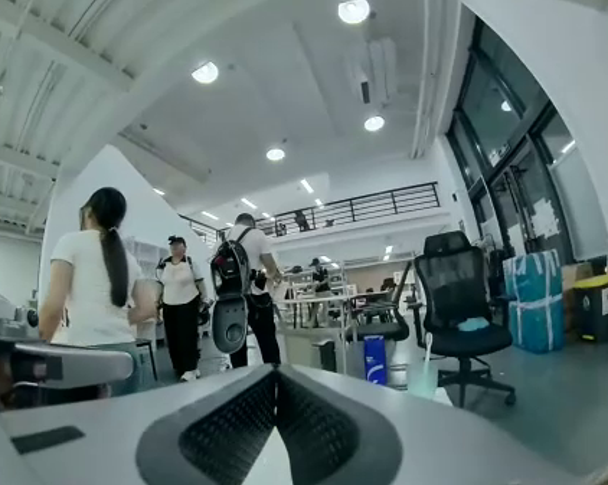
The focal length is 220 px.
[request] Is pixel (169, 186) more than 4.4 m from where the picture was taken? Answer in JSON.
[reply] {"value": true}
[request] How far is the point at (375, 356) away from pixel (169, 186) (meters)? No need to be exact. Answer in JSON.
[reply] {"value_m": 8.7}
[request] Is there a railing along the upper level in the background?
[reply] Yes, a dark railing runs along the upper level.
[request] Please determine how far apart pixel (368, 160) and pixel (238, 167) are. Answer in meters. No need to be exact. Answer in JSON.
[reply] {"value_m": 4.1}
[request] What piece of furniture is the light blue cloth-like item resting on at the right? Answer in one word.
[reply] Chair
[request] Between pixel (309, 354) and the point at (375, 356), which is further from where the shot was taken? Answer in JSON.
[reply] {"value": "pixel (309, 354)"}
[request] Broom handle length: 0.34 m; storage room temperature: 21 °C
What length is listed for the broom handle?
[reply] The broom handle's listed length is 0.34 m.
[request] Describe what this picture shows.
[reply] A wide-angle view of a bright, high-ceilinged workspace where several people in light tops stand among desks, chairs and equipment, with a dark two-sided gripper-like part in the foreground.
